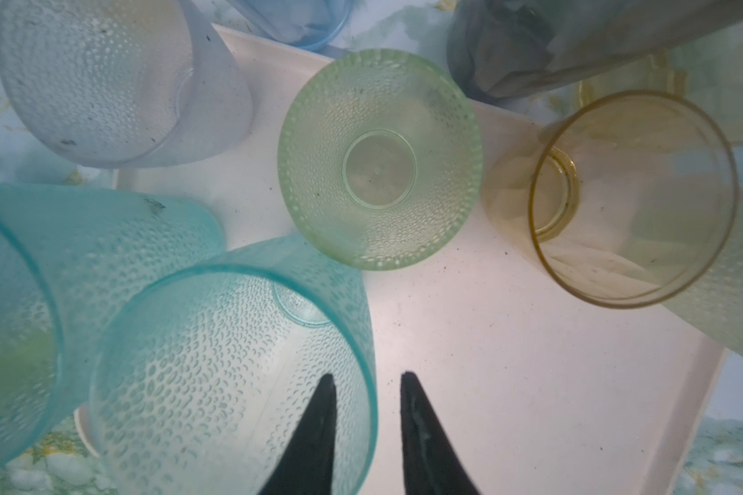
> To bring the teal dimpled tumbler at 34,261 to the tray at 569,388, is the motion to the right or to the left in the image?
right
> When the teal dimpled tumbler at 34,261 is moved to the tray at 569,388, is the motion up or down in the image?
down
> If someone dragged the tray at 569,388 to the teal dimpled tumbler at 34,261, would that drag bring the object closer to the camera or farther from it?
closer
